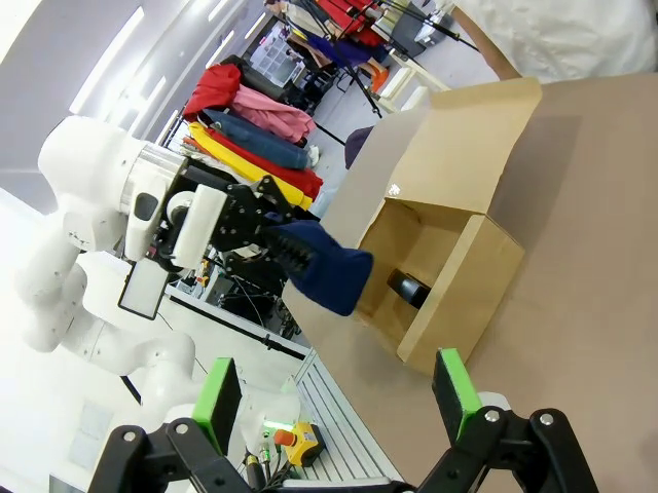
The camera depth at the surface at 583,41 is three hundred sixty-nine millimetres.
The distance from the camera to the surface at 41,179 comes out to two thousand four hundred ninety-nine millimetres.
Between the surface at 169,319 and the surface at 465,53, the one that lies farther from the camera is the surface at 465,53.
